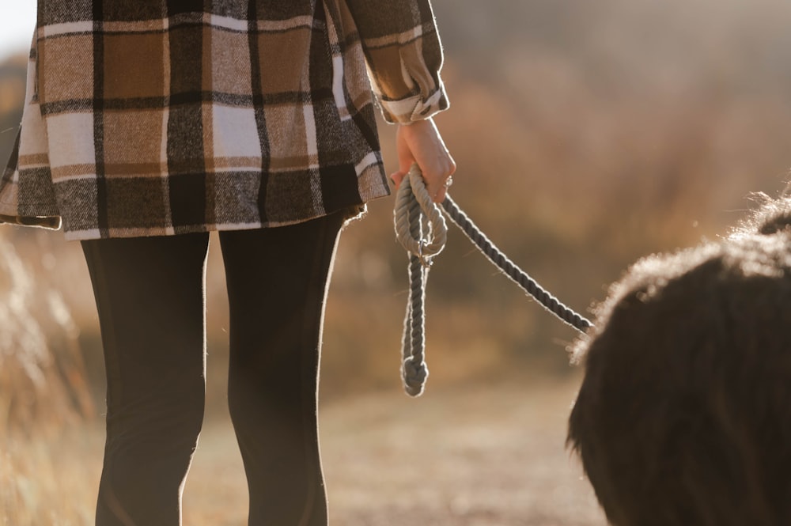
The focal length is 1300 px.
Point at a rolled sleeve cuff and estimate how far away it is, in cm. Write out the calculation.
Position in the image: (414, 107)
Opposite edges: (382, 113), (448, 100)
Apparent size = sqrt((448 - 382)^2 + (113 - 100)^2) = 67 px
Actual size: about 8.7 cm
Depth = focal length * actual size / apparent size = 1300 * 8.7 / 67 = 168.8 cm
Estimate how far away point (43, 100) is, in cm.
154.9
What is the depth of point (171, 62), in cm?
154.2
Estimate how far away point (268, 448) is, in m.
1.580
